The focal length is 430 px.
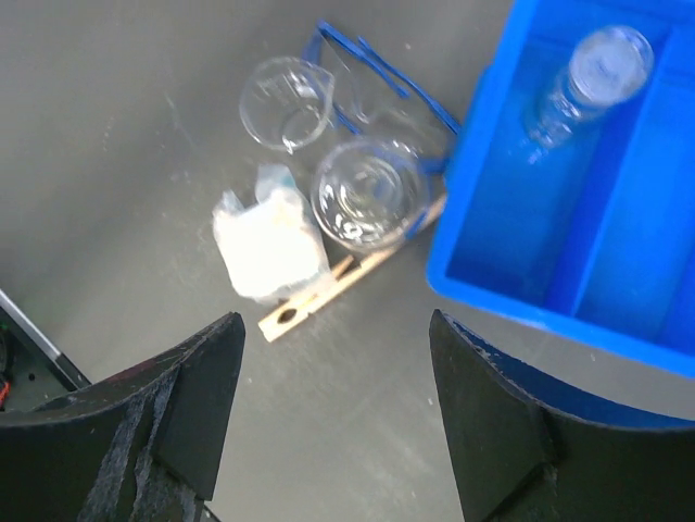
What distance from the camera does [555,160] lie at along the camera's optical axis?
307 millimetres

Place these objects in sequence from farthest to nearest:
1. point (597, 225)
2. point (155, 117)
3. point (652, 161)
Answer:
1. point (155, 117)
2. point (652, 161)
3. point (597, 225)

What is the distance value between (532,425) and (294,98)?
314 mm

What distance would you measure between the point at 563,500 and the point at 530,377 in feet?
0.098

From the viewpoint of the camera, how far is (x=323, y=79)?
1.078 ft

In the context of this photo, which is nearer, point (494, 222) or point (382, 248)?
point (382, 248)

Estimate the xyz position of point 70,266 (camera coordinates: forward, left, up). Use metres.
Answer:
(0.358, 0.236, -0.002)

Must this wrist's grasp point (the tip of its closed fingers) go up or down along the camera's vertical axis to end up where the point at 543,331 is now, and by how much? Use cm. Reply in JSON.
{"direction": "down", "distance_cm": 2.9}

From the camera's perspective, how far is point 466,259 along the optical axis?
315 millimetres

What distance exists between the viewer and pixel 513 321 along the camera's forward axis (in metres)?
0.315

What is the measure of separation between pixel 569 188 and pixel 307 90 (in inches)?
8.24

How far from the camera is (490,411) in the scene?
3.55 inches

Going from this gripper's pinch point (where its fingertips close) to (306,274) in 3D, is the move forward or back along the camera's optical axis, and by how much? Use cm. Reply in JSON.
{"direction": "forward", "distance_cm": 15.1}

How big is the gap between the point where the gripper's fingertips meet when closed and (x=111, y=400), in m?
0.083

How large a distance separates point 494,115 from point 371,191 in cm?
8.1

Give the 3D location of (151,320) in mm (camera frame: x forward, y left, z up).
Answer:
(349, 162, -46)

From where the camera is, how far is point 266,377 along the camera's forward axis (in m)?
0.338

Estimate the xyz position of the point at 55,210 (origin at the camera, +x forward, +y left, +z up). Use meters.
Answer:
(0.359, 0.249, 0.046)

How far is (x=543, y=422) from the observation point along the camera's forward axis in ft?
0.221

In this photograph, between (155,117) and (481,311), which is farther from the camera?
(155,117)

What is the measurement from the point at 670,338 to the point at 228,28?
0.400 meters

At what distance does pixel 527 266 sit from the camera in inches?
12.18

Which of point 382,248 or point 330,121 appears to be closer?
point 382,248

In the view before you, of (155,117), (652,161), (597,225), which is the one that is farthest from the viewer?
(155,117)

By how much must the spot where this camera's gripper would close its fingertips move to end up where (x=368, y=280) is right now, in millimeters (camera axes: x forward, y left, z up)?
(178, -20, 8)

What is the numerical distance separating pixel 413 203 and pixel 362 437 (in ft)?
0.602

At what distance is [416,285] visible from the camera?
32.3 cm
